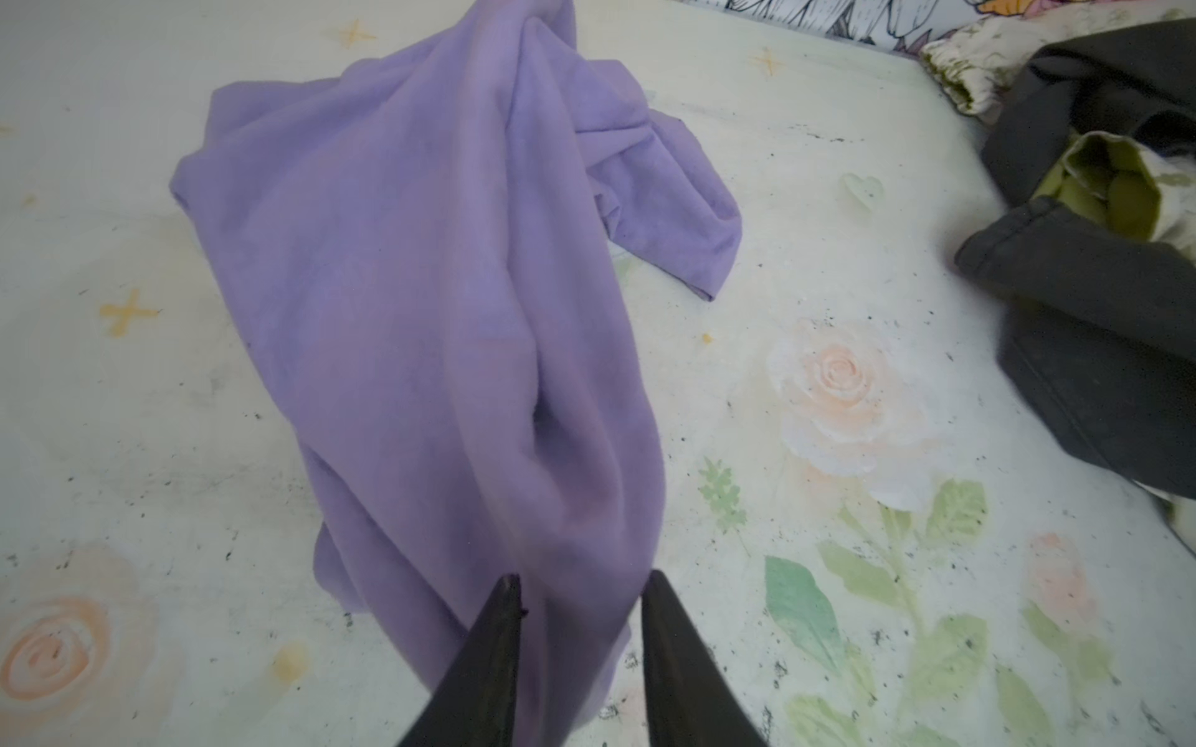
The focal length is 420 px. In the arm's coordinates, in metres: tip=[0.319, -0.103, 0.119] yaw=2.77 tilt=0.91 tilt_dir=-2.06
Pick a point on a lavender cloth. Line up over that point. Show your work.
Lavender cloth: pixel (400, 200)
Where the gripper would land: (542, 585)
Error right in the image: about -0.065 m
Error up in the image: about 0.129 m
Image right, in the arm's axes = (cos(yaw), sin(yaw)) = (cos(2.77), sin(2.77)) = (-0.932, 0.363)
Image up, in the arm's axes = (-sin(yaw), cos(yaw)) = (-0.363, -0.932)
Move = error right * image right + error up * image up = -0.065 * (-0.932, 0.363) + 0.129 * (-0.363, -0.932) = (0.014, -0.144) m
Goal = tip + move = (0.319, -0.103) + (0.014, -0.144) = (0.333, -0.247) m
Distance to move = sqrt(0.014^2 + (-0.144)^2) = 0.145 m
Lined up to begin with (within 0.02 m)? 0.145 >= 0.02, so no
